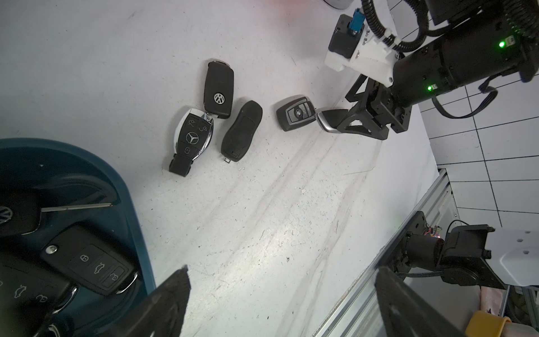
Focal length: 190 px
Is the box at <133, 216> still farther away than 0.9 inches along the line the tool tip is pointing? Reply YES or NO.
YES
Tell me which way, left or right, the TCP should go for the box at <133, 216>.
It's left for the box at <133, 216>.
